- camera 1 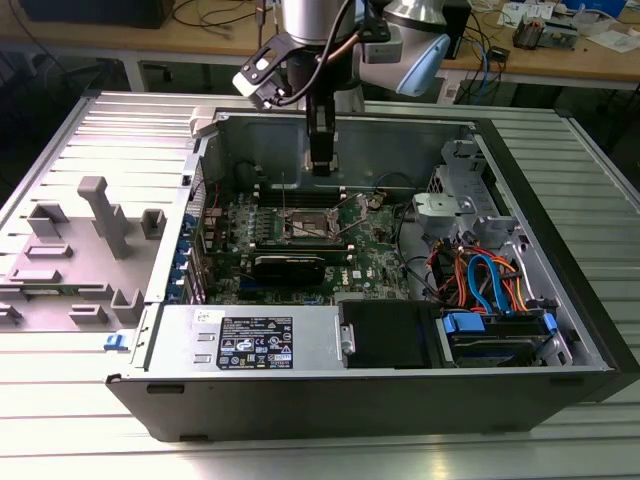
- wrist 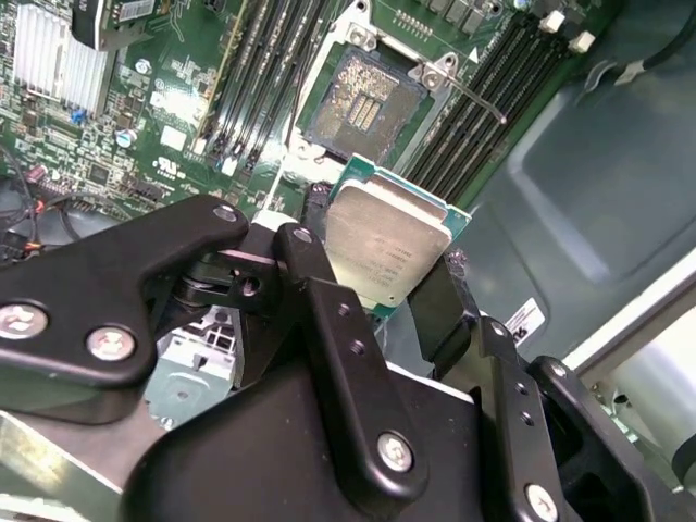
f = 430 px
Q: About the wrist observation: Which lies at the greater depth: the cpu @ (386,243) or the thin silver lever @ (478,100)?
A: The thin silver lever is further.
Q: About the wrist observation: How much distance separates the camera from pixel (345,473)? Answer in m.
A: Depth: 0.061 m.
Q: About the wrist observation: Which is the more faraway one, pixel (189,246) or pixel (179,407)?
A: Pixel (179,407) lies farther out.
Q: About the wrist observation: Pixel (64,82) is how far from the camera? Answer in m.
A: Somewhere near 0.234 m.
